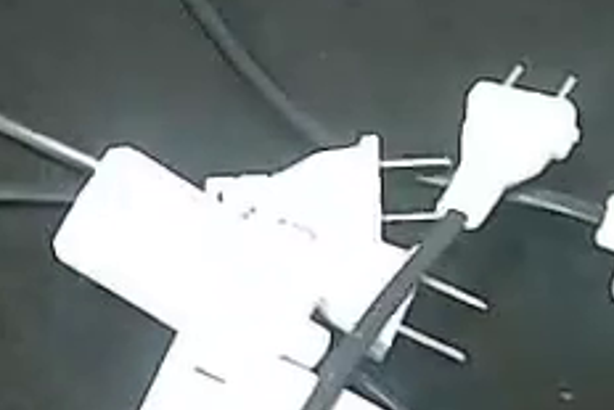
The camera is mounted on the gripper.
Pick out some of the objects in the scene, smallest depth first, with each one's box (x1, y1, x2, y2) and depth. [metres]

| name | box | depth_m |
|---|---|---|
| white electrical plug | [53, 148, 328, 362] | 0.236 |
| white electrical plug | [204, 135, 413, 360] | 0.252 |
| white electrical plug | [437, 69, 580, 230] | 0.257 |

